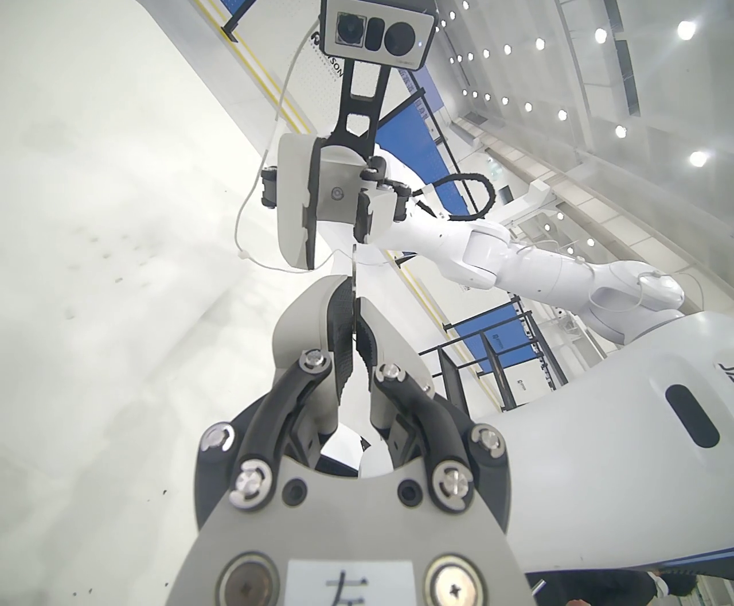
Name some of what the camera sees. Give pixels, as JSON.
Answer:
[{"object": "thin key", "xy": [354, 265]}]

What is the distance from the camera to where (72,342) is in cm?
19.8

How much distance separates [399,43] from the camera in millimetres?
155

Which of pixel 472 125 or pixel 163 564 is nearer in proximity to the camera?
pixel 163 564

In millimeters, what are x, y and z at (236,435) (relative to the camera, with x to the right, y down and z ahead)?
(-31, 34, 68)

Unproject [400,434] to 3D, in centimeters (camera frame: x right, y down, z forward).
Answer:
(1.3, 4.1, 8.4)

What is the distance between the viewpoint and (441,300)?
4.152 metres

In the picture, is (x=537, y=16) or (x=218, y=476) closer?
(x=218, y=476)

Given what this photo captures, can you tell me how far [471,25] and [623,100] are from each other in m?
3.348

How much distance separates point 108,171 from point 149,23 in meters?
0.367

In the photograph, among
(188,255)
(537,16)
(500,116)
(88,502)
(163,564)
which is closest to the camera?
(88,502)

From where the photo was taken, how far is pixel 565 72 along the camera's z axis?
4.127 m

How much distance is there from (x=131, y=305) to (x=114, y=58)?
0.348m

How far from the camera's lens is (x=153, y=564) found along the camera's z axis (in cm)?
18.9

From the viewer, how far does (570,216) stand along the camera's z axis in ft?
16.046

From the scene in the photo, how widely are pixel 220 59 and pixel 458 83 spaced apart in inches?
230.74

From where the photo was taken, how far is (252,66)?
235.7 cm

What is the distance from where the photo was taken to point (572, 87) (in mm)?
4190
